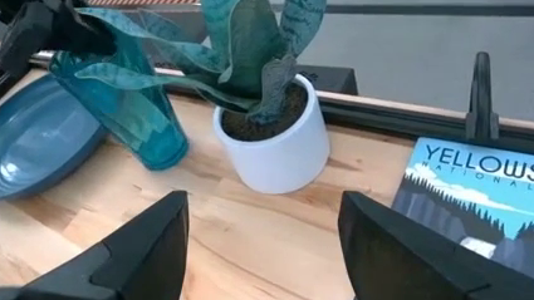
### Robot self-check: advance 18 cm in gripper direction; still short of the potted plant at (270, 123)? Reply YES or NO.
YES

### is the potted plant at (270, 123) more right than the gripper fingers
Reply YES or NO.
YES

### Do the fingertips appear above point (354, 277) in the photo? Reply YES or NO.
YES.

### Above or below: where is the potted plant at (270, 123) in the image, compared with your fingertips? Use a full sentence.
The potted plant at (270, 123) appears above the fingertips in the image.

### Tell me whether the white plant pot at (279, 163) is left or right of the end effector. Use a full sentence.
With the gripper as reference, the white plant pot at (279, 163) sits to the right.

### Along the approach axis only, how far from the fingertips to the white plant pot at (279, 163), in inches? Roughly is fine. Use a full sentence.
Counting only the direction the gripper points, the white plant pot at (279, 163) is ahead of the jaw tips by 9 in.

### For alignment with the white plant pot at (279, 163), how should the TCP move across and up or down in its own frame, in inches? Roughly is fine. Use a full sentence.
To line the gripper up with the white plant pot at (279, 163) in its own frame, it should move 1 in to the right and 4 in down.

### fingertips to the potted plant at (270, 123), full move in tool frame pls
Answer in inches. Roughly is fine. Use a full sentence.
Using the gripper's own axes, the move from the fingertips to the potted plant at (270, 123) is 1 in to the right, 2 in down and 10 in forward.

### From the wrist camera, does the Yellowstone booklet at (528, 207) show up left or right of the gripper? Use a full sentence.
With the gripper as reference, the Yellowstone booklet at (528, 207) sits to the right.

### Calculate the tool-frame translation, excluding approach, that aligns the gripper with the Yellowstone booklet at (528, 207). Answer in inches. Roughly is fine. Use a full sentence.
To center the Yellowstone booklet at (528, 207) on the tool axis, the gripper moves 9 in to the right and 4 in down.

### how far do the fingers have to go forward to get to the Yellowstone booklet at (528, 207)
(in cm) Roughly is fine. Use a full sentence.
The approach-axis offset between the TCP and the Yellowstone booklet at (528, 207) is 18 cm.

